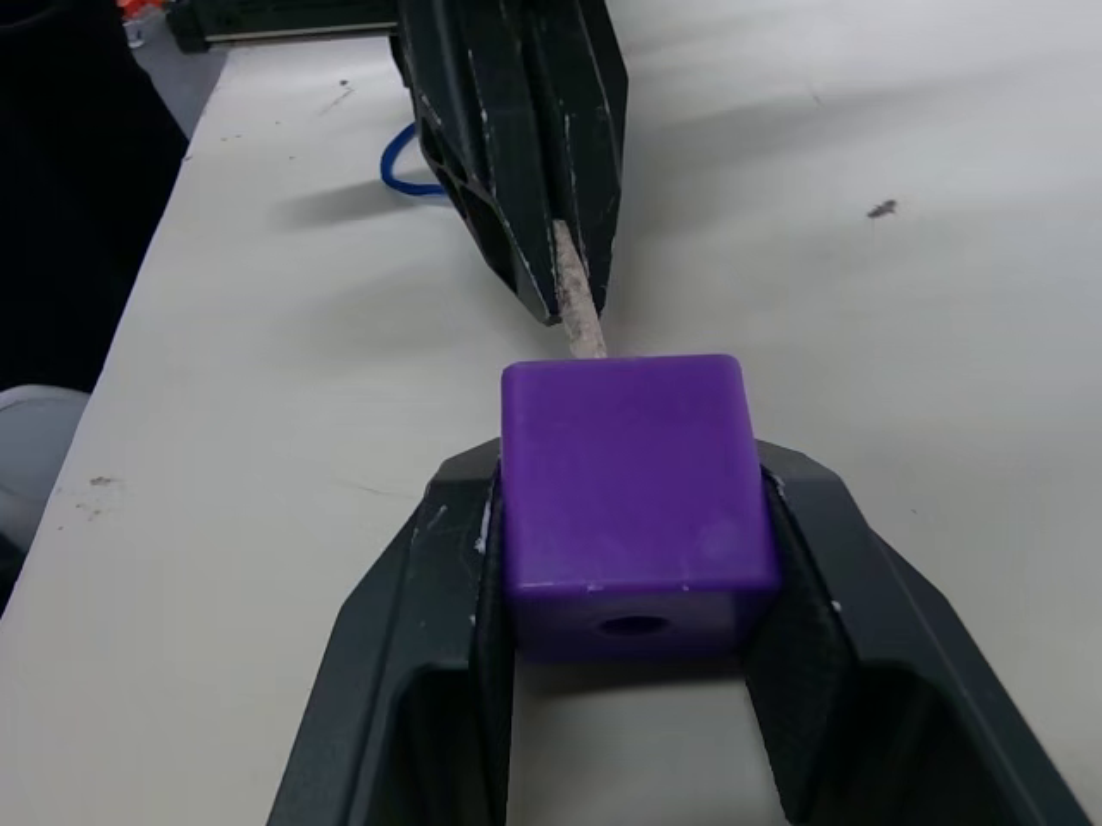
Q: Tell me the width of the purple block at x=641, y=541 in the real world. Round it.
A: The breadth of the purple block at x=641, y=541 is about 3 cm.
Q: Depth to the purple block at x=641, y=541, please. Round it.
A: In this image, the depth of the purple block at x=641, y=541 is roughly 7 cm.
